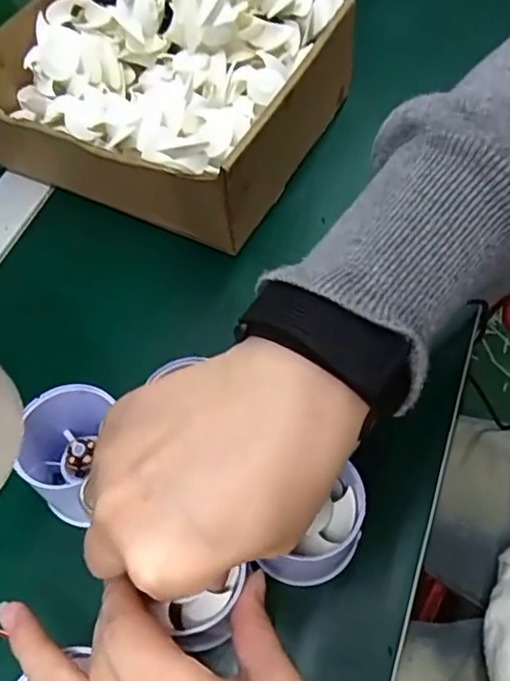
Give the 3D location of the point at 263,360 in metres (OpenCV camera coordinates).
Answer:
(0.003, 0.006, 0.192)

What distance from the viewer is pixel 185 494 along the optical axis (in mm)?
181

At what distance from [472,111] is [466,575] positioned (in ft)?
1.390

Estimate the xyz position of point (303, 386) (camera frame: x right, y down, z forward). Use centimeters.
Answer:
(1.5, 1.4, 18.5)

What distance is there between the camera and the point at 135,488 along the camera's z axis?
18.4 cm

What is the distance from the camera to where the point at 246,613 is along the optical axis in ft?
0.769

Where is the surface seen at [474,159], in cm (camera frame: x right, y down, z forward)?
(7.6, -6.3, 21.2)

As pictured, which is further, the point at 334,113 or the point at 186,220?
the point at 334,113

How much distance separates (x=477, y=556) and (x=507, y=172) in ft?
1.275

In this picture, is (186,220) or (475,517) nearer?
(186,220)

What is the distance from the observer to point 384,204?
0.701 feet

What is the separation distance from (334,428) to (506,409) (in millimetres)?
1072

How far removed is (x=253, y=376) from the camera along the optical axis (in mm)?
190

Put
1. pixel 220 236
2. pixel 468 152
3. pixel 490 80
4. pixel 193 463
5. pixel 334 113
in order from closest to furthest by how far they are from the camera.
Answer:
1. pixel 193 463
2. pixel 468 152
3. pixel 490 80
4. pixel 220 236
5. pixel 334 113

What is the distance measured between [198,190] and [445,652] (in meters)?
0.383

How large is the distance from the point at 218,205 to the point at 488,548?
358 millimetres

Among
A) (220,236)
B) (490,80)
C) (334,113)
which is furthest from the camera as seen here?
(334,113)

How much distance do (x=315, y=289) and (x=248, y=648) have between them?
5.25 inches

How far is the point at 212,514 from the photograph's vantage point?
179 millimetres

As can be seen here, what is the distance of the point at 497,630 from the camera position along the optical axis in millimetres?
392

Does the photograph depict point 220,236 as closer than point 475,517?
Yes

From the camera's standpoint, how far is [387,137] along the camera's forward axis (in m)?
0.247

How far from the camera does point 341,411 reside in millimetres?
185
